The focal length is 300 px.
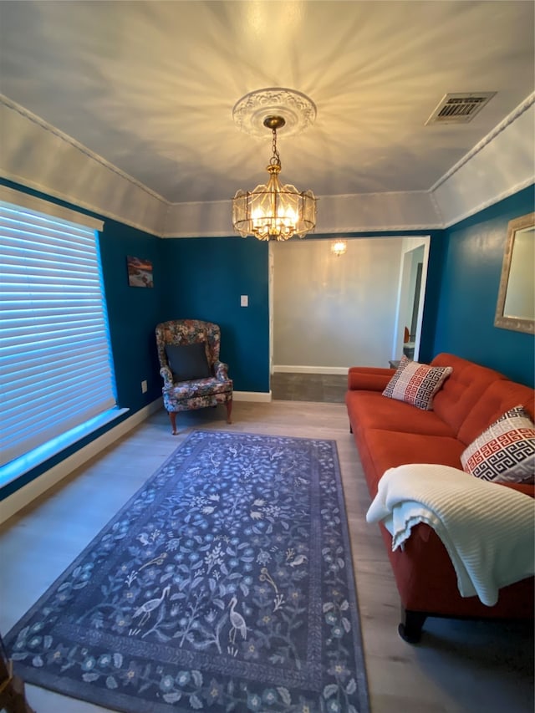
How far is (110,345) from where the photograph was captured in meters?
2.88

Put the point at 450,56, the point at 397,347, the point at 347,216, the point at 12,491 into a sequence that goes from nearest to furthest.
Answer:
the point at 450,56, the point at 12,491, the point at 347,216, the point at 397,347

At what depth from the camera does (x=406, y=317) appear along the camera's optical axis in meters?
4.99

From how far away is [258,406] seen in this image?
377 cm

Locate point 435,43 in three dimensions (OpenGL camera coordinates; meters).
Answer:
(0.71, 1.33, -1.26)

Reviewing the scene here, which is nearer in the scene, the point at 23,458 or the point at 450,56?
the point at 450,56

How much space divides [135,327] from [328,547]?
2.77m

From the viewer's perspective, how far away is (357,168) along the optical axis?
8.20ft

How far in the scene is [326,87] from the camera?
59.4 inches

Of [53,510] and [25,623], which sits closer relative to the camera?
[25,623]

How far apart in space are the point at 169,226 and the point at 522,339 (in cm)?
367

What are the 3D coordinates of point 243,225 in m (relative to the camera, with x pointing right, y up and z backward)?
(-0.15, 0.83, -1.88)

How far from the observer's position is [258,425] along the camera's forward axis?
3.19 metres

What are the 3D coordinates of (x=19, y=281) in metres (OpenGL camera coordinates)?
(-1.65, 0.50, -1.97)

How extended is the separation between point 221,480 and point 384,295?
395 cm

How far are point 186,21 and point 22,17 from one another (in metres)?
0.63

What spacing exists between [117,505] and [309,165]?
9.69 feet

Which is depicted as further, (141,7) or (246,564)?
(246,564)

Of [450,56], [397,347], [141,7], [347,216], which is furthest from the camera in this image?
[397,347]

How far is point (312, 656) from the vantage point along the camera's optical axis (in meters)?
1.17

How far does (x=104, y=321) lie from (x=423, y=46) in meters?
2.88

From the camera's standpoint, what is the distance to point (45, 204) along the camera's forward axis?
2.10 m

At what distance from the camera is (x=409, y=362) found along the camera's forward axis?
2766 mm
